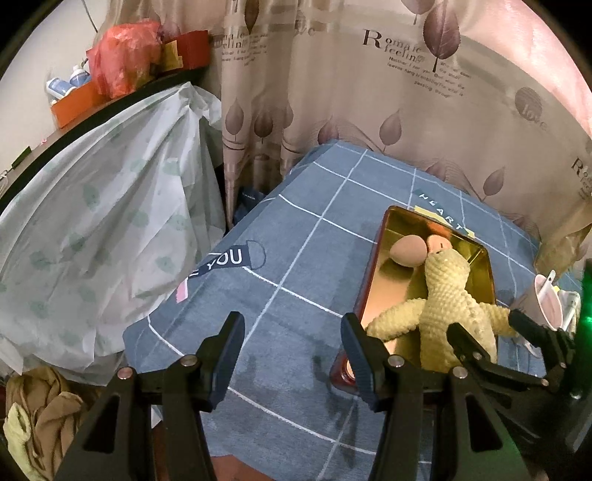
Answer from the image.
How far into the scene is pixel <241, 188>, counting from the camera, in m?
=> Approx. 0.679 m.
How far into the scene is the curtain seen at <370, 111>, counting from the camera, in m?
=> Approx. 0.415 m.
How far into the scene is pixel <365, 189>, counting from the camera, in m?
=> Approx. 0.380 m.
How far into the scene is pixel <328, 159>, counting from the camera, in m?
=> Approx. 0.425 m.
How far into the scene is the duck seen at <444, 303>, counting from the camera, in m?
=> Approx. 0.182 m.
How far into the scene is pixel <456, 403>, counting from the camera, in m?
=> Approx. 0.047 m.
